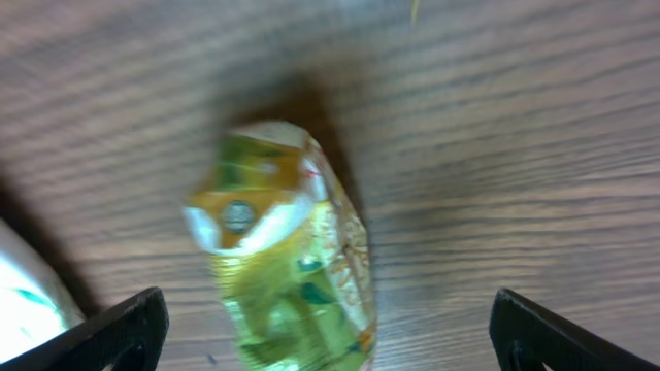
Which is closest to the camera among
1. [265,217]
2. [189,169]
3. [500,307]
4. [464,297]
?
[500,307]

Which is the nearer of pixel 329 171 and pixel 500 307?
pixel 500 307

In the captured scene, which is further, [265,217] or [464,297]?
[464,297]

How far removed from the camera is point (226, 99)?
0.466 ft

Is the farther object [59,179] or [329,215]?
[59,179]

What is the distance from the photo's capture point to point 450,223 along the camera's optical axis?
16.5cm

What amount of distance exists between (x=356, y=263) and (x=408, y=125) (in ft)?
0.210

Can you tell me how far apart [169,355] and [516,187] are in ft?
0.701

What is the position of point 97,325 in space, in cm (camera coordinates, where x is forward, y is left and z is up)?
(7.0, 4.9, -3.0)

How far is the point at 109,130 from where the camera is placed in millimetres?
147

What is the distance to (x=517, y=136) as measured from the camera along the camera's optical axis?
148 millimetres

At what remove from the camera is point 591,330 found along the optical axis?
0.191m

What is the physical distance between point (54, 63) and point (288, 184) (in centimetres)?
11.4

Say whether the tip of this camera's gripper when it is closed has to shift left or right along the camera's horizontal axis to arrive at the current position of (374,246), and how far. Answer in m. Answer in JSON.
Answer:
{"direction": "right", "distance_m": 0.024}

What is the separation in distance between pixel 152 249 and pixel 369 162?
0.119 metres

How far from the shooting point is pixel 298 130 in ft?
0.424

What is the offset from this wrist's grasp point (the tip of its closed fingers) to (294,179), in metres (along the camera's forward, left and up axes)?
(0.020, 0.011, 0.036)

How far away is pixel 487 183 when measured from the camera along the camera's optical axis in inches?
6.17

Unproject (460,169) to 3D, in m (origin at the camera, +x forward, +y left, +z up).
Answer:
(0.154, -0.061, 0.007)

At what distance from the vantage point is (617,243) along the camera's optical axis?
0.556 ft

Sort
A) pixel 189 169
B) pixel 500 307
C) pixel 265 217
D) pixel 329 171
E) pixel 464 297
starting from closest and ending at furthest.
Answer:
pixel 500 307 < pixel 265 217 < pixel 329 171 < pixel 189 169 < pixel 464 297

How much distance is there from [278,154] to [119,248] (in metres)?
0.113

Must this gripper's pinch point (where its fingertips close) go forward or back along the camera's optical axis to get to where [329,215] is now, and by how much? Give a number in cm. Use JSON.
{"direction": "forward", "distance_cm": 2.9}

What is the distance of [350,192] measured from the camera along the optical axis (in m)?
0.158

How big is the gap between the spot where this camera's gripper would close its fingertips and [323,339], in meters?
0.048

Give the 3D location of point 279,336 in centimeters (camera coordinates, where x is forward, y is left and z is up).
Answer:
(13.0, 1.8, -6.0)

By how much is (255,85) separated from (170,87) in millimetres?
36
